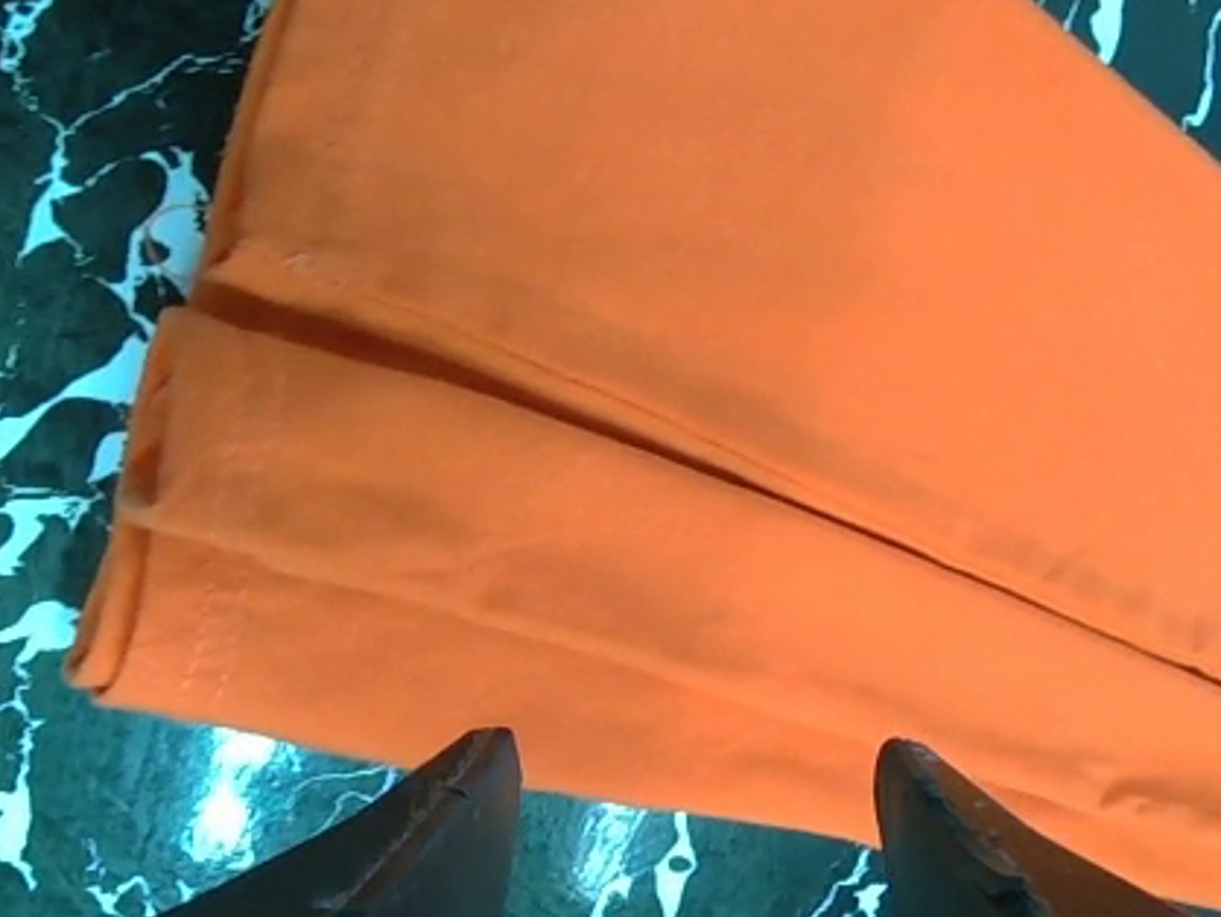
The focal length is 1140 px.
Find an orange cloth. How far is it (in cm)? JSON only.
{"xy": [717, 369], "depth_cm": 23.3}
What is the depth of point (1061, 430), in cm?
28.5
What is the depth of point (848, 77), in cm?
22.4
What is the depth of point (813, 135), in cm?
22.6
